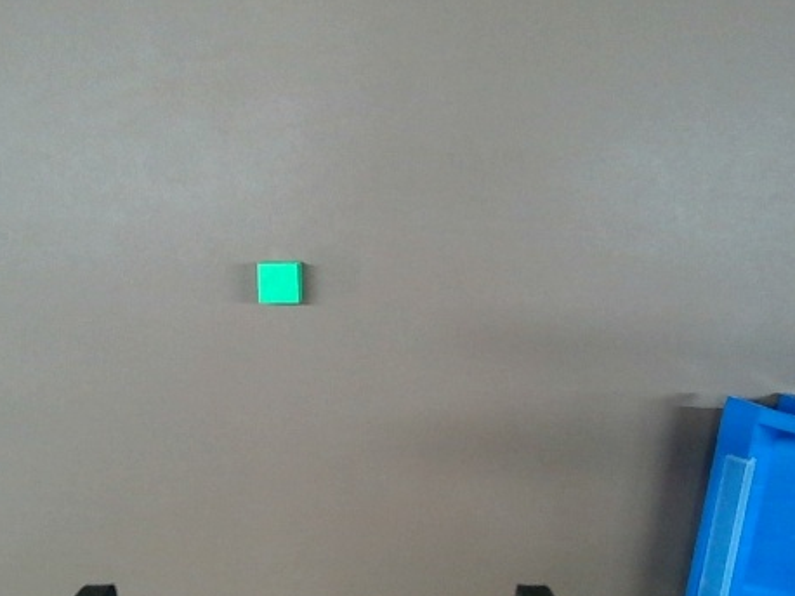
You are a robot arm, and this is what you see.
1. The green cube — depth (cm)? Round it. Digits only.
57
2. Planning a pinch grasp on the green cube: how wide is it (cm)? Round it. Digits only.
4
